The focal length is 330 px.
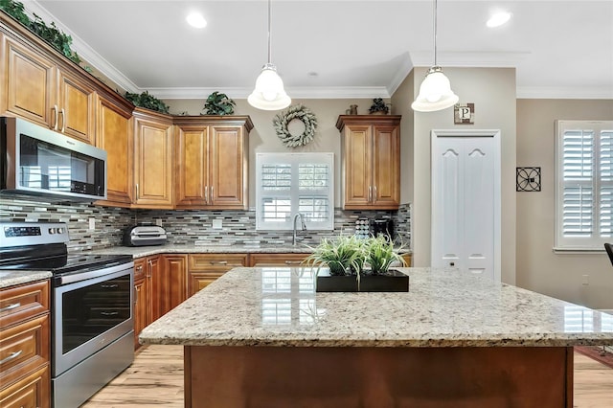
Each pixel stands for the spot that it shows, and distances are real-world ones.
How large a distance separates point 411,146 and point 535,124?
6.42 feet

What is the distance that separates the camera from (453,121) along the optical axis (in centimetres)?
319

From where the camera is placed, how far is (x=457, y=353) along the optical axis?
1.03 meters

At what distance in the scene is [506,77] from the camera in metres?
3.20

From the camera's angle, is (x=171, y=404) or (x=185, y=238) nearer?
(x=171, y=404)

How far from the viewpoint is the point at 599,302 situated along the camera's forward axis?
391cm

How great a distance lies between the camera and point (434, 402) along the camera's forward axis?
3.38 feet

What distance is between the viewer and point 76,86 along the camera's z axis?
249 centimetres

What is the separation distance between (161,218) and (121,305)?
5.35ft

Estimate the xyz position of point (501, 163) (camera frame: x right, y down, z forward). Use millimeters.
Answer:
(1900, -397, 3174)

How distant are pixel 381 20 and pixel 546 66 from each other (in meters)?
2.07

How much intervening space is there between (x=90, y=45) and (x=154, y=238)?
1.94 meters

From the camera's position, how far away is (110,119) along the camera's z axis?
2.96 metres

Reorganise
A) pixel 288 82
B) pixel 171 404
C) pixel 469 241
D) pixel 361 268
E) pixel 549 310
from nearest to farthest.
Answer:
pixel 549 310
pixel 361 268
pixel 171 404
pixel 469 241
pixel 288 82

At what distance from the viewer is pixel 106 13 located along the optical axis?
250cm

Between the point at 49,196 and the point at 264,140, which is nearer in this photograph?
the point at 49,196

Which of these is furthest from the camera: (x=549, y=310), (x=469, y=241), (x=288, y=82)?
(x=288, y=82)

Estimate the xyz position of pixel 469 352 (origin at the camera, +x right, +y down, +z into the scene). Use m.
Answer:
(0.51, 0.47, 1.03)

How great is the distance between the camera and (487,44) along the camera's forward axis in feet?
9.77

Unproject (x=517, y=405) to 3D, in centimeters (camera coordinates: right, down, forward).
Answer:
(67, 64, 103)

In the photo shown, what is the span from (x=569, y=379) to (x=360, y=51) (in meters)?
2.86

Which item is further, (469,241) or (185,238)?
(185,238)

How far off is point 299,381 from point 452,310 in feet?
1.86
